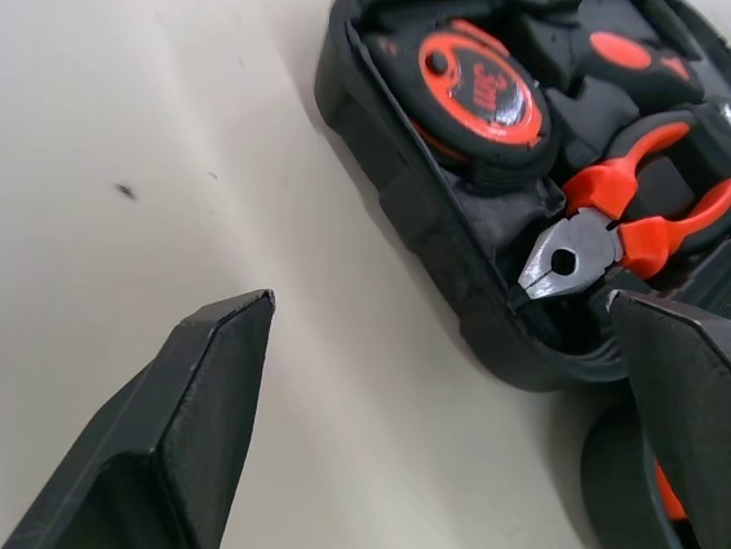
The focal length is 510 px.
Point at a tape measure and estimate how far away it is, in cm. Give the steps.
Pixel: (468, 96)
Edge pixels: (425, 28), (524, 182)
Apparent size = √((524 − 425)² + (182 − 28)²) = 183 px
Actual size ≈ 6.1 cm
Distance from the camera = focal length × actual size ÷ apparent size = 510 × 6.1 ÷ 183 = 17.0 cm
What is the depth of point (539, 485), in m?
0.15
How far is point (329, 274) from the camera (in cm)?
14.5
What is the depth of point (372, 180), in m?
0.16
